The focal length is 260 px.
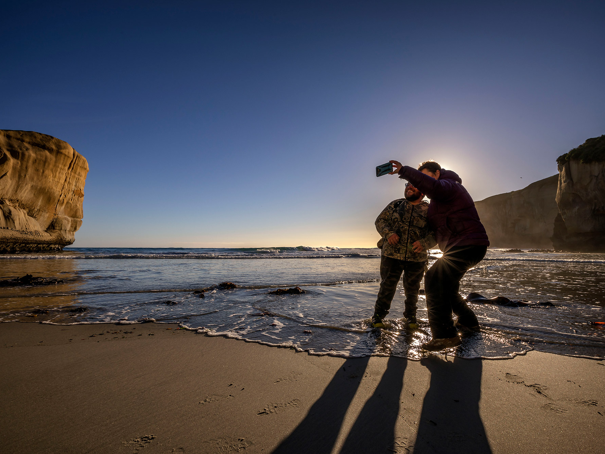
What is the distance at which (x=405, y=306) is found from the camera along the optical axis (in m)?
3.34

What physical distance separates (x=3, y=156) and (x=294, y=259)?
97.4ft

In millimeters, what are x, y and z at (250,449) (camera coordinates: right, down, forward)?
(-228, 980, 1150)

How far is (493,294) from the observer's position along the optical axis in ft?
17.4

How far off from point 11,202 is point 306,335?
3717 centimetres

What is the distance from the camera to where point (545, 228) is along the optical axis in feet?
166

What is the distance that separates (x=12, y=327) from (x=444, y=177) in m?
5.17

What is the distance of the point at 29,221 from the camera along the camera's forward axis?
27399 millimetres

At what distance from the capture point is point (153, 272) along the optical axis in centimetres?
977

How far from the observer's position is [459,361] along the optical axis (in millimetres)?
2146

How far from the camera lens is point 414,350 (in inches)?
94.9

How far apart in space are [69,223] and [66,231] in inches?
51.4

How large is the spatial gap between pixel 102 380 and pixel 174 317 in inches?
74.1

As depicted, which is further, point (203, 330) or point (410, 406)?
point (203, 330)

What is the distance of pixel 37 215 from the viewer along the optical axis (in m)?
29.2

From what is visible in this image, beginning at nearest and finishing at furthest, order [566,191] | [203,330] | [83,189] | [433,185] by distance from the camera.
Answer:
[433,185] → [203,330] → [566,191] → [83,189]

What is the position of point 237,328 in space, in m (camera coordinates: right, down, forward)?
(-0.77, 1.22, 3.13)

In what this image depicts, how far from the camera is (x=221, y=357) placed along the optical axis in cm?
226

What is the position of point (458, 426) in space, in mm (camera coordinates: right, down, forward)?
(789, 1009, 1303)

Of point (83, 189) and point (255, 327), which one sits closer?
point (255, 327)

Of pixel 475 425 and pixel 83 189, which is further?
pixel 83 189

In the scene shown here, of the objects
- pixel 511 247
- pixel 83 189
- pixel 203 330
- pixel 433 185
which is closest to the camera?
pixel 433 185

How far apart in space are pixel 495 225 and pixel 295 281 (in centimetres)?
7168
